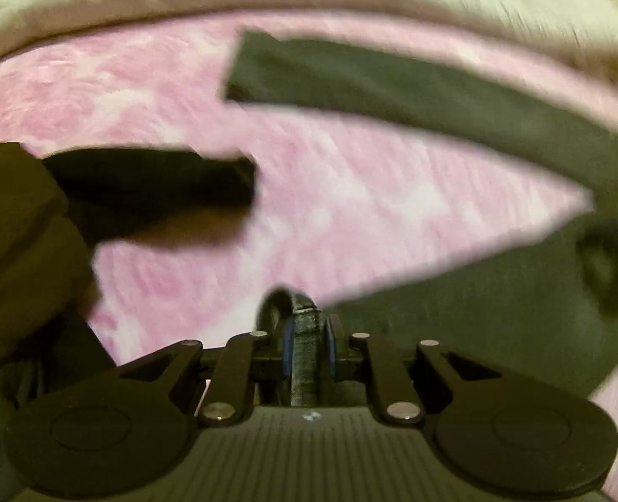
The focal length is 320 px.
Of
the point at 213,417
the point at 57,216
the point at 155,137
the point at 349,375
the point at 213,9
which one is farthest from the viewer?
the point at 213,9

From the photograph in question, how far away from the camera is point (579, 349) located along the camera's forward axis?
8.34 inches

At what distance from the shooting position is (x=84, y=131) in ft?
0.891

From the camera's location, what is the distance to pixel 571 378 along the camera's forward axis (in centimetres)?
19.9

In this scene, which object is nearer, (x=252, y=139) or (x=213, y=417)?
(x=213, y=417)

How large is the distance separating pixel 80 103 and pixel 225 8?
274 millimetres

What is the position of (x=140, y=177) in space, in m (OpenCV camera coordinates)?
(-0.129, -0.057, 0.216)

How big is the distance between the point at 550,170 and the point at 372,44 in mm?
301

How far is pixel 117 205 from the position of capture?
22.3cm

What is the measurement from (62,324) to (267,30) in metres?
0.428

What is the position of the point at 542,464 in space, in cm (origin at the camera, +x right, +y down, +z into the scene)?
(4.5, 4.1, 3.8)

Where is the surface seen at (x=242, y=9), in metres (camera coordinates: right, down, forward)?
(-0.110, -0.391, 0.398)

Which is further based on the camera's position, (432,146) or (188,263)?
(432,146)

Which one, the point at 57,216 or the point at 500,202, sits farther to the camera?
the point at 500,202

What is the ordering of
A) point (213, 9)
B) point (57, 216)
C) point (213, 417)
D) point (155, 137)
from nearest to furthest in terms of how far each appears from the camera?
point (213, 417)
point (57, 216)
point (155, 137)
point (213, 9)

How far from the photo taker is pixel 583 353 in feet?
0.687

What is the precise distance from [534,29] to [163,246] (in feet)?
2.562

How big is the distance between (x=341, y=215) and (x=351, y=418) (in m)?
0.210

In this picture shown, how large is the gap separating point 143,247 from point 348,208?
17.1 centimetres

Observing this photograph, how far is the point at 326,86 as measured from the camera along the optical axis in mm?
323

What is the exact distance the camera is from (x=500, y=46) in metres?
0.459

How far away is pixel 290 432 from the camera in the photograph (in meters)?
0.059

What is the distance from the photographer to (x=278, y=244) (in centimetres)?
24.5
